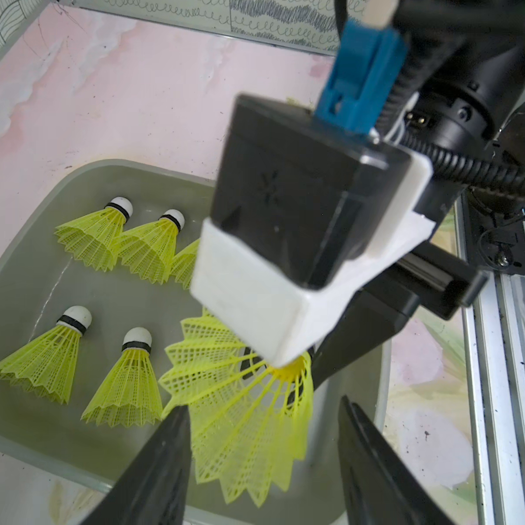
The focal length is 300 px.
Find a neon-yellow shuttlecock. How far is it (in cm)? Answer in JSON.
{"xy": [118, 401], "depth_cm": 23.2}
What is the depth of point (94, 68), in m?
0.464
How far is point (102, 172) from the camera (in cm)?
31.9
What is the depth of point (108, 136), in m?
0.412
